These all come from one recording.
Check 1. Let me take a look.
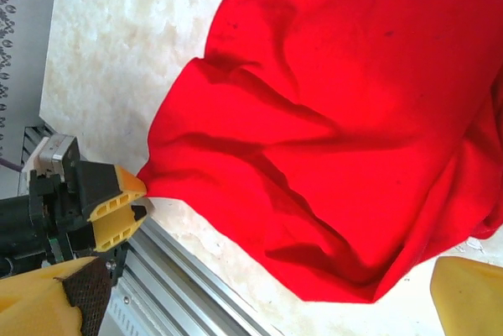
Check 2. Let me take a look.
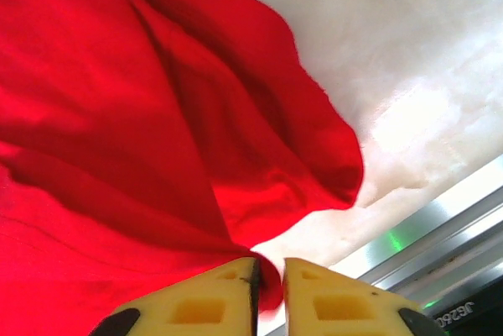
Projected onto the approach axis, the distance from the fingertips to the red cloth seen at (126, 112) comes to 0.054 m.
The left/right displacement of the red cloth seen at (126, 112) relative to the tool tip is 0.056 m left.
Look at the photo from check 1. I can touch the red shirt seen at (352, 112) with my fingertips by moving 0.051 m right, 0.006 m up and 0.121 m forward.
